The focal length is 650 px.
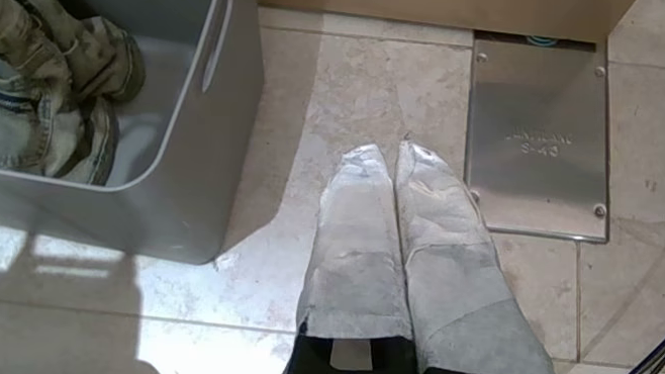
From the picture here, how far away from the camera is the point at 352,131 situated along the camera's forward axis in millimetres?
719

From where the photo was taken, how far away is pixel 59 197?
43.8 cm

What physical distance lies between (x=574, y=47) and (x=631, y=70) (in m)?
0.068

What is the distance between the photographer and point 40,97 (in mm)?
641

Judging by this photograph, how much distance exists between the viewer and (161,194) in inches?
16.86

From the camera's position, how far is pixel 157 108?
2.351 feet

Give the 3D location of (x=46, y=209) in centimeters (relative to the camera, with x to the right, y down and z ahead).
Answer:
(-21.8, 1.8, 49.9)

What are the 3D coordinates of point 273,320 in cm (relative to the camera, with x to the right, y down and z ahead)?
(-5.8, 13.6, 65.8)

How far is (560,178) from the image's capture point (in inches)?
27.58

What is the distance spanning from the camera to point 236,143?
615 millimetres

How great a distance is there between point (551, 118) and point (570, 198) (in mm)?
92

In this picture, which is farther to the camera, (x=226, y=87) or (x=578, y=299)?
(x=578, y=299)

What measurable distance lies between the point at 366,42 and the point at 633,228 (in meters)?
0.356

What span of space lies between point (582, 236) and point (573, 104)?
14.9cm

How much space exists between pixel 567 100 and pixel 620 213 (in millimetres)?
137

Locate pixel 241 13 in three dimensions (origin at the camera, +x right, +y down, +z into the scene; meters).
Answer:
(-0.069, -0.132, 0.498)

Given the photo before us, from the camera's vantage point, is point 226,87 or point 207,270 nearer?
point 226,87

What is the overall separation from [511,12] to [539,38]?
59 millimetres

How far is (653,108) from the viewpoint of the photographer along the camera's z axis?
72.2 centimetres

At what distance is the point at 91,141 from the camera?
0.678m

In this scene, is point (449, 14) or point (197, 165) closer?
point (197, 165)
